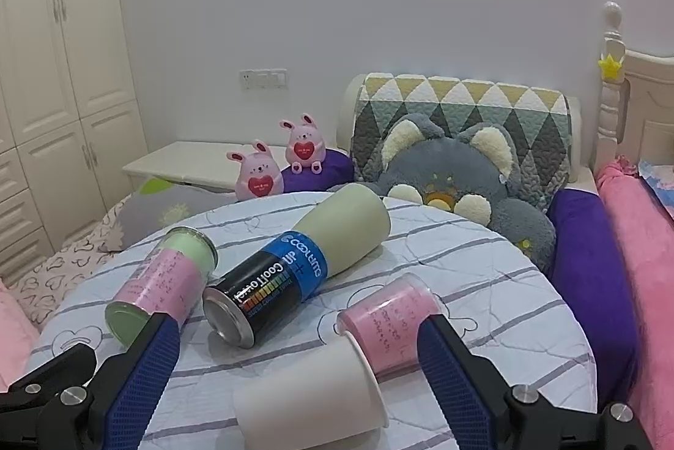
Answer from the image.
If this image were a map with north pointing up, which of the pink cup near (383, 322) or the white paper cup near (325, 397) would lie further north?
The pink cup
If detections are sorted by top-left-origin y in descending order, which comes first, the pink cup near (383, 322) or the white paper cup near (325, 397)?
The white paper cup
